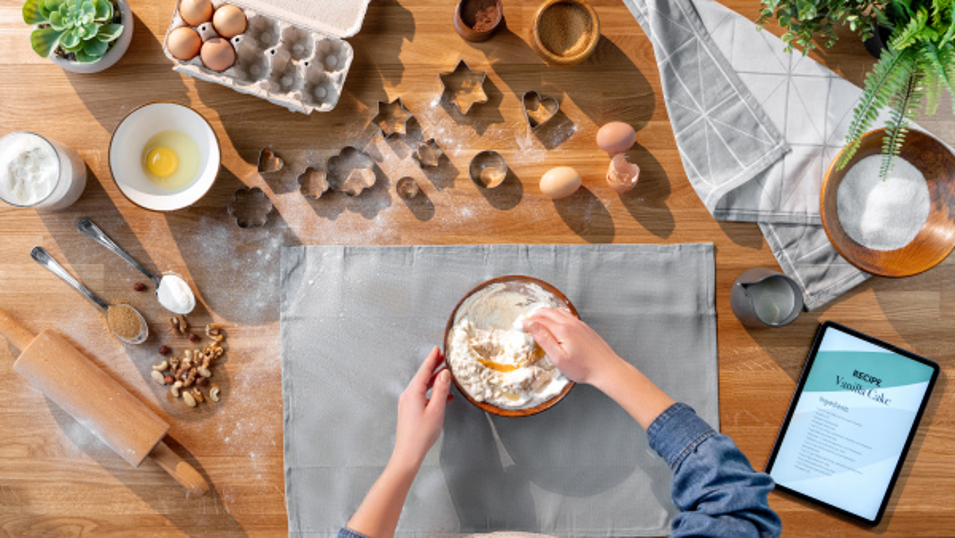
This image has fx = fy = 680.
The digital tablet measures 18.2 cm across.
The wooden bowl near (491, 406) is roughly 18.3 cm across.
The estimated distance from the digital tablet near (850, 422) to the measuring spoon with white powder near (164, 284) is 99.5 cm.
